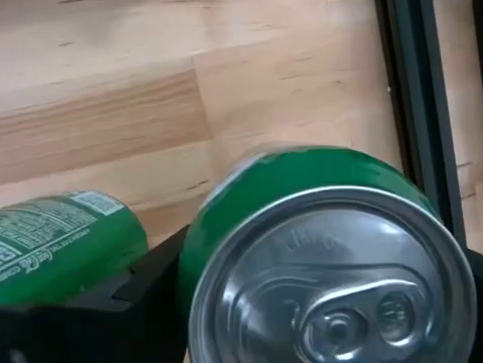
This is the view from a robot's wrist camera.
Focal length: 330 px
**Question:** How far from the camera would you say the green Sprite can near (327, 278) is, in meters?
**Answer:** 0.067 m

